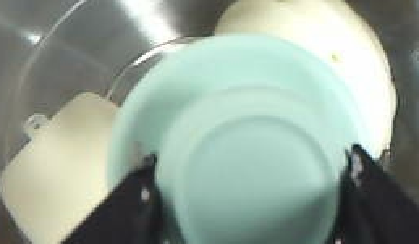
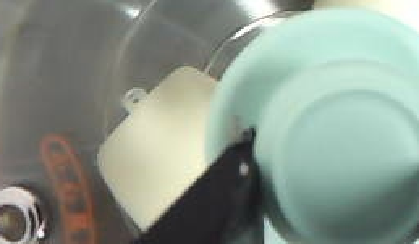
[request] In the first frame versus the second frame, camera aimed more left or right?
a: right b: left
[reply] a
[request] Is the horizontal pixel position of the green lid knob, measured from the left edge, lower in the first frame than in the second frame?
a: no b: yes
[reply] b
